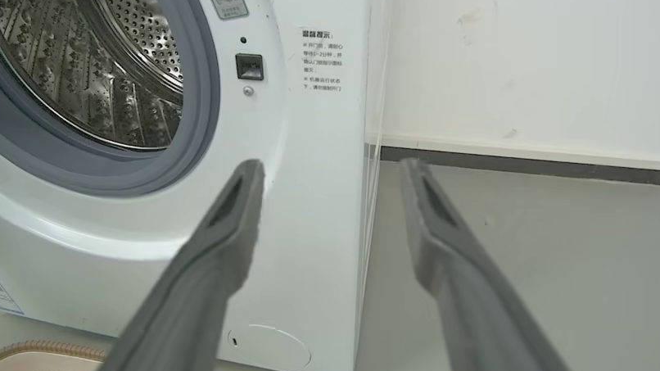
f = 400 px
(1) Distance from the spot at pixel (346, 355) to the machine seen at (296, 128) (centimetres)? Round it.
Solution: 34 cm
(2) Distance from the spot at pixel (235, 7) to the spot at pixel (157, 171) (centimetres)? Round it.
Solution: 20 cm
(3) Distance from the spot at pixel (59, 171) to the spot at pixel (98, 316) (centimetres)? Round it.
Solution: 26 cm
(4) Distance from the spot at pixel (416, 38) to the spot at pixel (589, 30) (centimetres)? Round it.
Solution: 34 cm
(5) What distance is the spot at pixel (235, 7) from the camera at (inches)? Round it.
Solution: 12 in
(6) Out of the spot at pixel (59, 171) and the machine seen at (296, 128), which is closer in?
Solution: the machine seen at (296, 128)
